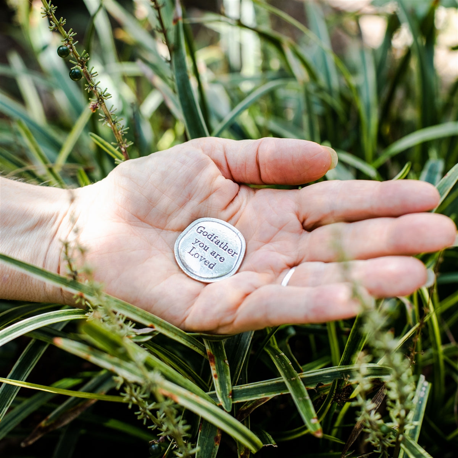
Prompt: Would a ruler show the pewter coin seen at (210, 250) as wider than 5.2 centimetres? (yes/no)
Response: no

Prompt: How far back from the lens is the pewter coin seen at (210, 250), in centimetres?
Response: 22.2 centimetres

